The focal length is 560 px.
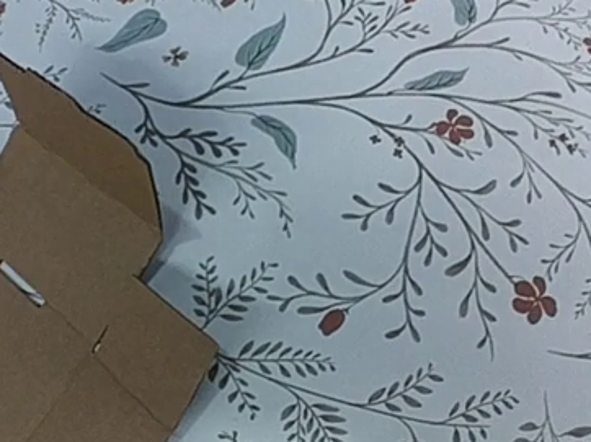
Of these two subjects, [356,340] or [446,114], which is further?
[446,114]

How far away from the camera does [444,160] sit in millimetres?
220

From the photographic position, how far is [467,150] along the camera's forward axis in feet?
0.723

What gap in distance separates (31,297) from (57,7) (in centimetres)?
15.0

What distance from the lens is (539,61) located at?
9.09 inches

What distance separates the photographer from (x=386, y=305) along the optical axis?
20.5 cm

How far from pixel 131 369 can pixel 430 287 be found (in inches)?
4.60

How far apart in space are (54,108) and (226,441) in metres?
0.141

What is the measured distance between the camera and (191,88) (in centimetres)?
23.4

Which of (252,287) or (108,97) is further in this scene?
(108,97)

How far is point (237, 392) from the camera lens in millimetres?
199

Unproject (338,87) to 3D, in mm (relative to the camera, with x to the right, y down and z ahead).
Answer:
(19, -56, 231)

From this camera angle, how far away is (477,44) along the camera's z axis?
0.234 metres

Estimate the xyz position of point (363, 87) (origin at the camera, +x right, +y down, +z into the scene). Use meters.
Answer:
(0.029, -0.056, 0.230)

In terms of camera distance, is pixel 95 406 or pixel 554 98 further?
pixel 554 98

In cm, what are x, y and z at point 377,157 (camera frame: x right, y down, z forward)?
(3.3, -2.5, 22.1)

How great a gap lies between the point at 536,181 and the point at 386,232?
68mm

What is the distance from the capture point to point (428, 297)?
205 millimetres

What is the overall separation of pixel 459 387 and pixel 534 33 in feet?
0.526

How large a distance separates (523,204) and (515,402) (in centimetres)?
7.7

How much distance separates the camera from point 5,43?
25.0 cm
